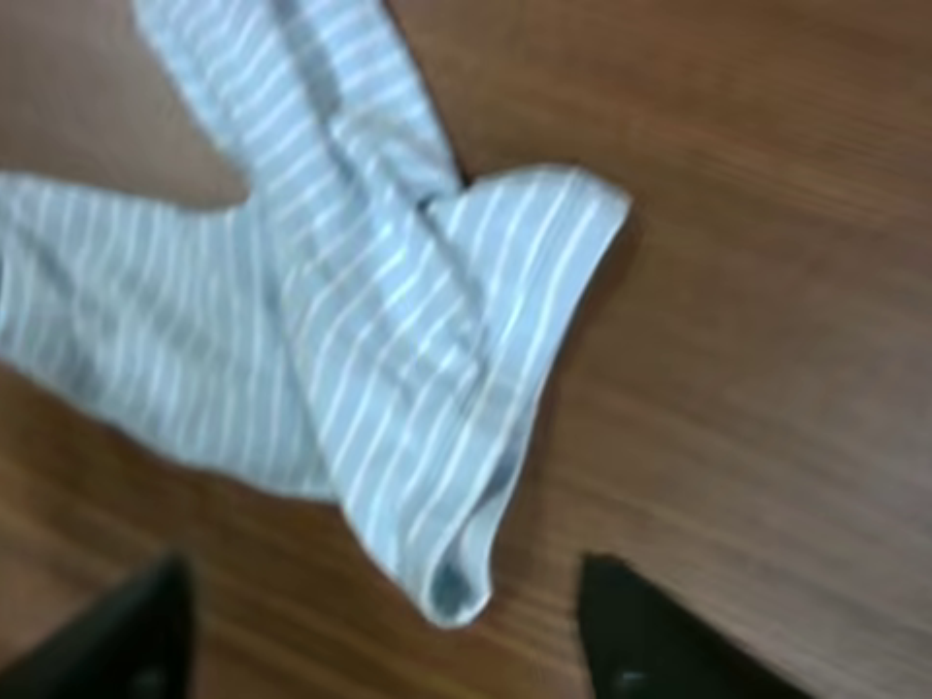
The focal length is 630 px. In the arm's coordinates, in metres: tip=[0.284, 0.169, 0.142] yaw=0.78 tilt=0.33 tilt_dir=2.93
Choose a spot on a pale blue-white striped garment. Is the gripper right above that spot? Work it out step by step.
Pale blue-white striped garment: at (309, 332)
Going straight down, the gripper lands at: (474, 382)
Gap right in the image ~ -0.066 m
Gap up in the image ~ 0.016 m
Image right, in the arm's axes = (cos(yaw), sin(yaw)) = (cos(0.78), sin(0.78)) = (0.711, 0.703)
Image up, in the arm's axes = (-sin(yaw), cos(yaw)) = (-0.703, 0.711)
Move = gap right * image right + gap up * image up = -0.066 * (0.711, 0.703) + 0.016 * (-0.703, 0.711) = (-0.058, -0.035) m
Goal = tip + move = (0.284, 0.169) + (-0.058, -0.035) = (0.226, 0.134) m
Length of the move = sqrt((-0.058)**2 + (-0.035)**2) = 0.068 m
Lined up (within 0.02 m)? 0.068 >= 0.02, so no
